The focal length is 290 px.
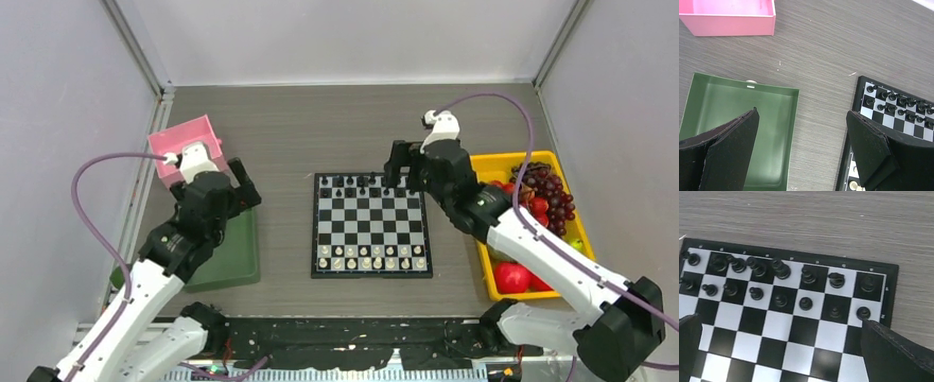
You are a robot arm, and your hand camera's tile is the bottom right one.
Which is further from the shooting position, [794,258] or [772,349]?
[794,258]

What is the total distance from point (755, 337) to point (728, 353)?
0.039 meters

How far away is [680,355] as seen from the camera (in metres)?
0.119

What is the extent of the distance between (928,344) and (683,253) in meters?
0.324

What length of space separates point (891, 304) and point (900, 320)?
2.5cm

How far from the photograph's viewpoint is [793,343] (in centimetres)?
32.9

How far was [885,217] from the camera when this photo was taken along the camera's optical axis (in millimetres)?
368

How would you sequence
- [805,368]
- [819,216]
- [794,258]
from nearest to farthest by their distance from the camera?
[805,368] → [794,258] → [819,216]

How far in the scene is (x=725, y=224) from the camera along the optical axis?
39.8 cm

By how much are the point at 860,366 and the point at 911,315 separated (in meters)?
0.083

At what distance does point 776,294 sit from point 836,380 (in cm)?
12.0

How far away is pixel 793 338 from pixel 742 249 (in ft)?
0.437

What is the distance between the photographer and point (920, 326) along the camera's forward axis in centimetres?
33.2

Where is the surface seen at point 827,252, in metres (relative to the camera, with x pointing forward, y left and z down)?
(0.367, -0.026, -0.043)

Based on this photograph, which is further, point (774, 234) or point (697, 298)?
point (774, 234)

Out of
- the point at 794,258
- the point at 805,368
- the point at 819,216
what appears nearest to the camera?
the point at 805,368

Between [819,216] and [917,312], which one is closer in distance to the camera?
[917,312]

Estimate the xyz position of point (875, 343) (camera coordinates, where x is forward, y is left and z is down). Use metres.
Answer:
(0.127, -0.030, 0.025)

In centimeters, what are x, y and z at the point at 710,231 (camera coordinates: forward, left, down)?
(39.8, 13.5, -7.8)

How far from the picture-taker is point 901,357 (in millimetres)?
101

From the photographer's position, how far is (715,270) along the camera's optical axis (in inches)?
14.36

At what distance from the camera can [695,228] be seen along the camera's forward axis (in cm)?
40.3

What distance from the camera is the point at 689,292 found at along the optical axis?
1.193ft
